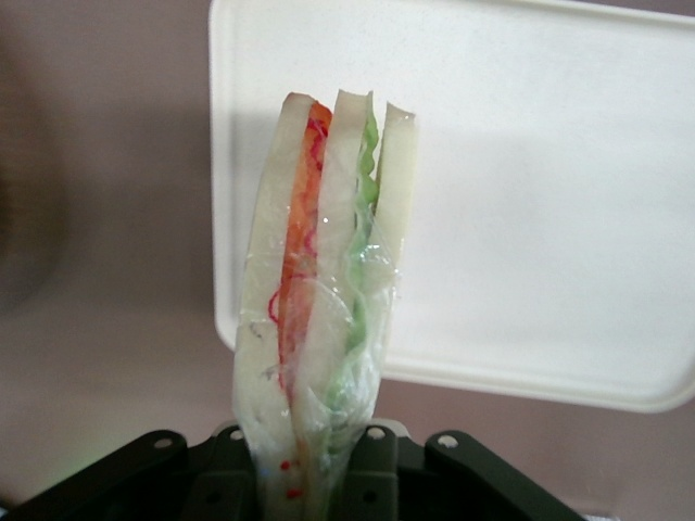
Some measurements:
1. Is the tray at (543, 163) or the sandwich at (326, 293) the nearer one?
the sandwich
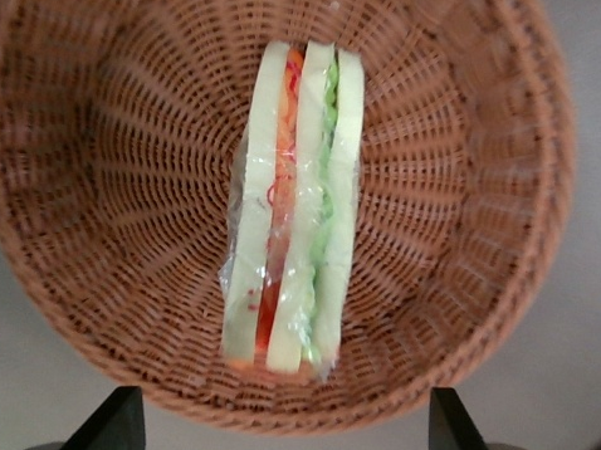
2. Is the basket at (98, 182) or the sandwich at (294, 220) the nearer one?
the sandwich
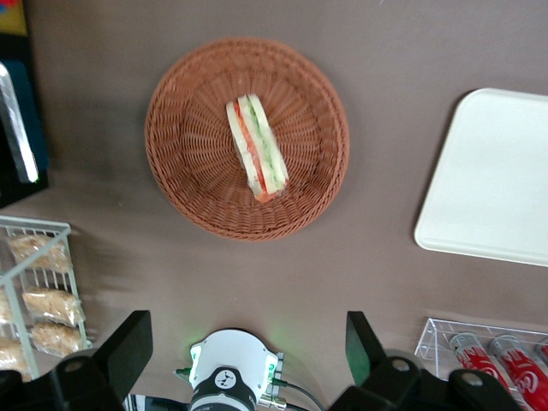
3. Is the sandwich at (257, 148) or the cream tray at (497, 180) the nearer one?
the sandwich
